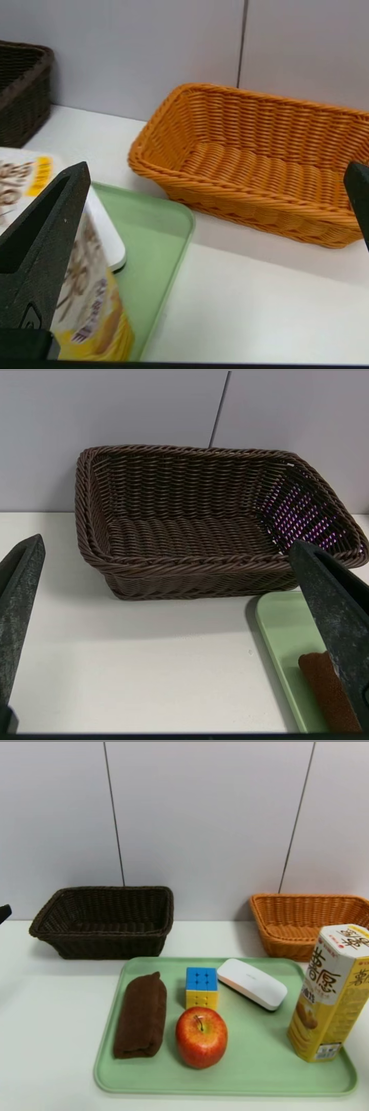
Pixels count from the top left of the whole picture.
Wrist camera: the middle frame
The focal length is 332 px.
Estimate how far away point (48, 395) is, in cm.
36.4
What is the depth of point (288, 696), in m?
0.309
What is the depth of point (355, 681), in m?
0.085
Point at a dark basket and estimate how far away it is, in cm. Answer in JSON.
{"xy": [212, 519], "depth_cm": 47.9}
